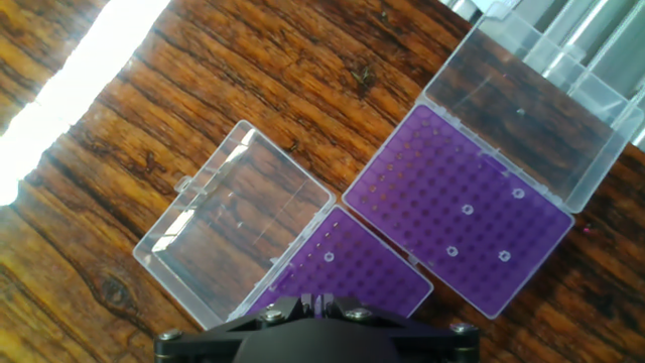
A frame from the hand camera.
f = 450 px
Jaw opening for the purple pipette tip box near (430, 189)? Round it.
8 cm
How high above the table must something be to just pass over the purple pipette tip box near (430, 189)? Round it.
5 cm
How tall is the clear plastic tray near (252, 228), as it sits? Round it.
4 cm
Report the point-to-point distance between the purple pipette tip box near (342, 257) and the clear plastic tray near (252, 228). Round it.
8 cm
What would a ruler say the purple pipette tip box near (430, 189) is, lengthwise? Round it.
12 cm
